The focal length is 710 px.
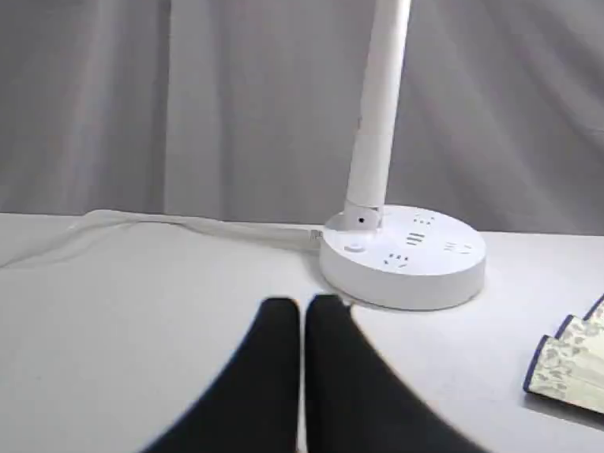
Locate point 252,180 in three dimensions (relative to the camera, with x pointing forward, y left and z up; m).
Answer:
(1.444, 0.102, 0.094)

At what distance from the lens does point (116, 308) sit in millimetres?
559

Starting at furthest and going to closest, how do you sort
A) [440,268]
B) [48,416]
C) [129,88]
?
[129,88] > [440,268] > [48,416]

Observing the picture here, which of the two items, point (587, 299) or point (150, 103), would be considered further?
point (150, 103)

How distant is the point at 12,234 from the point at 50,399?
0.855 feet

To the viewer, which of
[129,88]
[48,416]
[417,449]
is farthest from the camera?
[129,88]

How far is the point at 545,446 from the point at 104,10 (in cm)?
117.0

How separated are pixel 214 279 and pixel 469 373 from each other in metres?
0.224

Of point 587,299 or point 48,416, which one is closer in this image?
point 48,416

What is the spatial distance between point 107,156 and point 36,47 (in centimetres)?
25.2

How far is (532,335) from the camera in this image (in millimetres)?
554

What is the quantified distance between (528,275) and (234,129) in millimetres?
869

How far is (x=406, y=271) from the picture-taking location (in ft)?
1.884

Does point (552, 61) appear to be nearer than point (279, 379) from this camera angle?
No

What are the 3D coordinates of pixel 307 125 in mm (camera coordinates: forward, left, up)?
(1392, -11, 199)

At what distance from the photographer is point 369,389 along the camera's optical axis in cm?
8.6

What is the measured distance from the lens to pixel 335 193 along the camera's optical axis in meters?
1.442

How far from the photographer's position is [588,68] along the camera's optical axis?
148.9 cm

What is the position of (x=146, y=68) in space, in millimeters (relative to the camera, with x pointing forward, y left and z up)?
(1378, 306, 311)

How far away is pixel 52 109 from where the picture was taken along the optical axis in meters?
1.417

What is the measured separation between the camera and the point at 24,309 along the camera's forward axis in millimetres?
553

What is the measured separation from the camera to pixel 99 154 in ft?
4.733

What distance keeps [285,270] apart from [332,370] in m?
0.539
